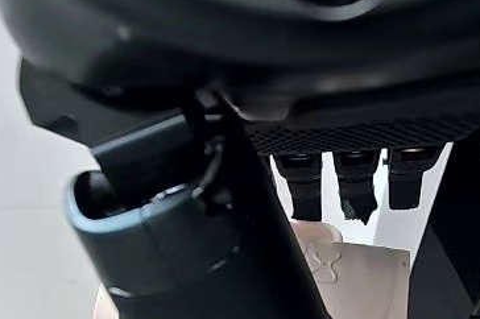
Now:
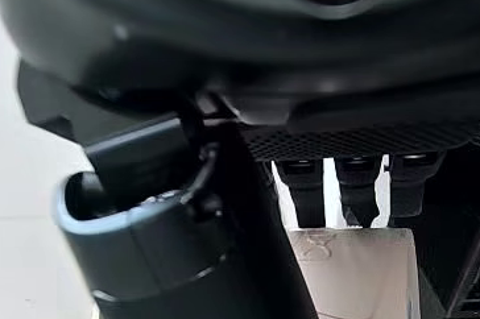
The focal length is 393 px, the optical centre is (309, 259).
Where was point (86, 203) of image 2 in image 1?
on the gripper
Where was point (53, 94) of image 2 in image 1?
on the gripper
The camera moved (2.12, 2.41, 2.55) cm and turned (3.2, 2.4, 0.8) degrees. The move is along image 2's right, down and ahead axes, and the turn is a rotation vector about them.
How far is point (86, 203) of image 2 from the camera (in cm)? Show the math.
Same point in image 1: it moves with the camera, so can't triangulate
Depth by eye ≈ 5.8 cm
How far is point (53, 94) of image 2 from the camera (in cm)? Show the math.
Same point in image 1: it moves with the camera, so can't triangulate
Depth by eye ≈ 5.5 cm
